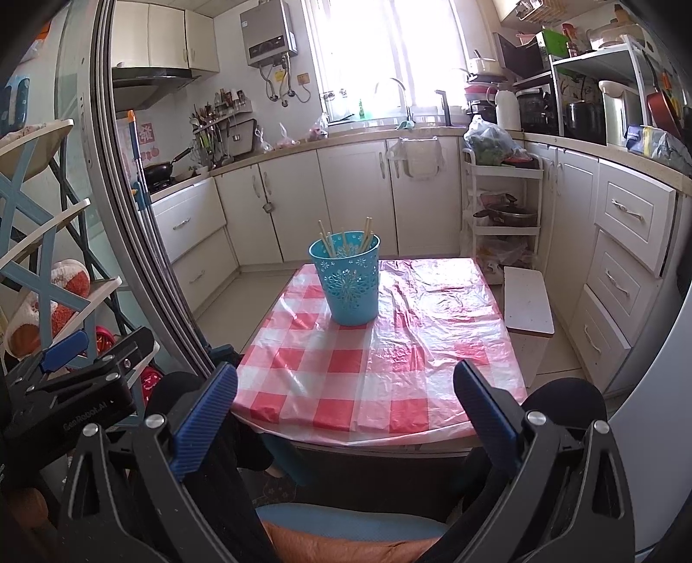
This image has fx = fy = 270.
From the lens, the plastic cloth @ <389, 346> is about 47.4 cm away.
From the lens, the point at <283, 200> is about 148.0 cm away.
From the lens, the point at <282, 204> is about 149.6 cm away.
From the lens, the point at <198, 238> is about 138.2 cm away.
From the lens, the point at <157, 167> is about 122.7 cm away.
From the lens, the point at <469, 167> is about 99.1 cm away.
